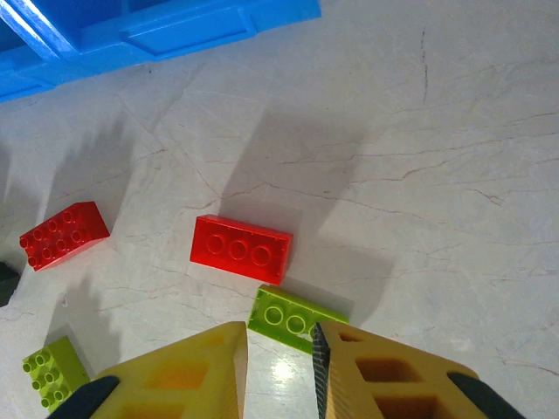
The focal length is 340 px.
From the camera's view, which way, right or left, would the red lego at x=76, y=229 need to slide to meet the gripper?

right

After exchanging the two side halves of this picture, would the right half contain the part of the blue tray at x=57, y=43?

yes

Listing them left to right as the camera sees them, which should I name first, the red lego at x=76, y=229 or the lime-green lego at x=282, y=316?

the red lego

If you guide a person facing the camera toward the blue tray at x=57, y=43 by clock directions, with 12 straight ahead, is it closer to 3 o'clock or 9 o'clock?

3 o'clock

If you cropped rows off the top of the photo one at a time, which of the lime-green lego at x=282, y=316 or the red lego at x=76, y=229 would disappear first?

the red lego

